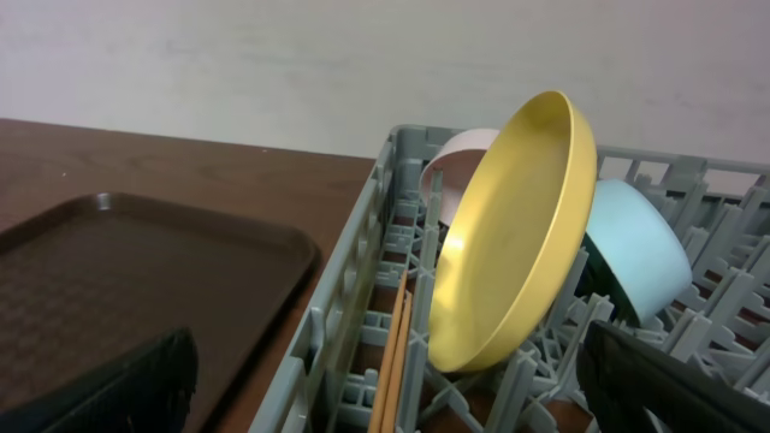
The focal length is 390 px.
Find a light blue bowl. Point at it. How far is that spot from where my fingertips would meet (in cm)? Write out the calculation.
Where the fingertips would meet: pixel (380, 358), depth ≈ 9.5 cm
Light blue bowl: pixel (629, 232), depth ≈ 26.6 cm
Forward = object depth - fingertip depth = 26.6 - 9.5 = 17.1 cm
Right of the fingertips ≈ 17.1 cm
Down from the fingertips ≈ -2.2 cm
Straight-line distance = √(forward² + right² + down²) = √(17.1² + 17.1² + (-2.2)²) = 24.3 cm
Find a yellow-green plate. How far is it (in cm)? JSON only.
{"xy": [511, 244], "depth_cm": 26.9}
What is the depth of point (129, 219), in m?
0.434
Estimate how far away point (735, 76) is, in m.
0.507
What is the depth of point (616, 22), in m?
0.495
